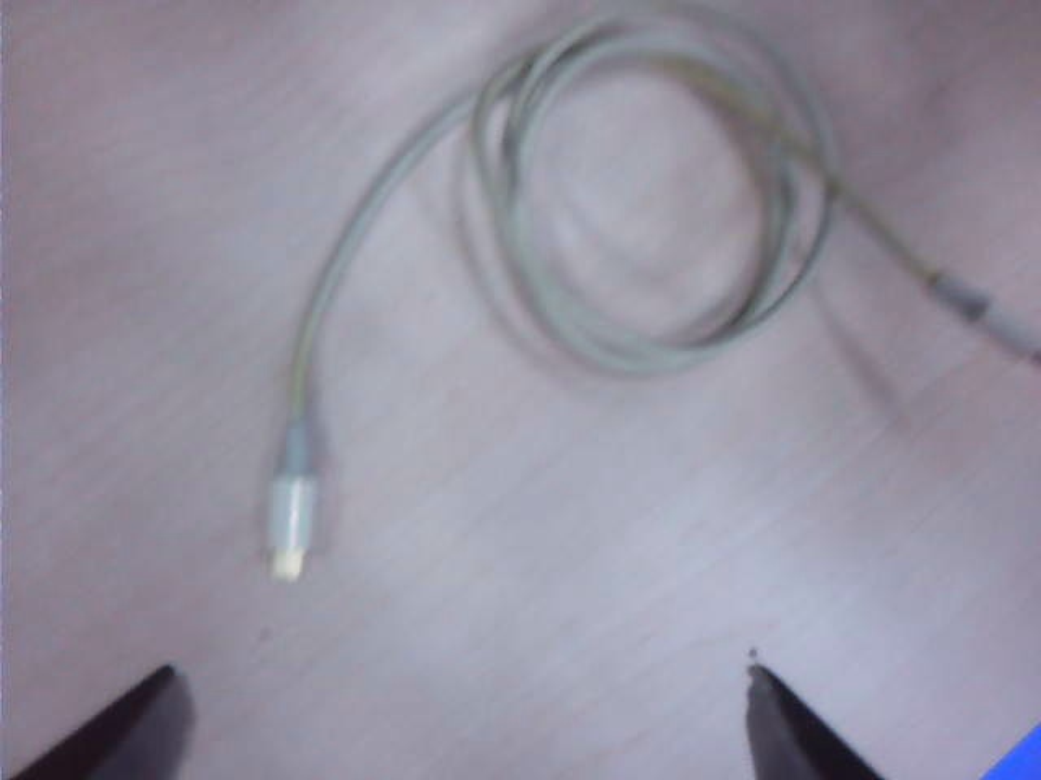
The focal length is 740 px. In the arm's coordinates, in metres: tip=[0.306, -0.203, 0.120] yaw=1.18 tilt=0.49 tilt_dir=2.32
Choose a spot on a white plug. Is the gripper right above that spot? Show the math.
White plug: at (295, 520)
Going straight down, the gripper lands at: (416, 520)
Gap right in the image ≈ -0.028 m
Gap up in the image ≈ 0.002 m
Image right, in the arm's axes = (cos(yaw), sin(yaw)) = (cos(1.18), sin(1.18)) = (0.381, 0.925)
Image up, in the arm's axes = (-sin(yaw), cos(yaw)) = (-0.925, 0.381)
Move = gap right × image right + gap up × image up = -0.028 × (0.381, 0.925) + 0.002 × (-0.925, 0.381) = (-0.013, -0.025) m
Goal = tip + move = (0.306, -0.203) + (-0.013, -0.025) = (0.293, -0.228) m
Length of the move = √((-0.013)² + (-0.025)²) = 0.028 m
Lined up (within 0.02 m)? 0.028 ≥ 0.02, so no
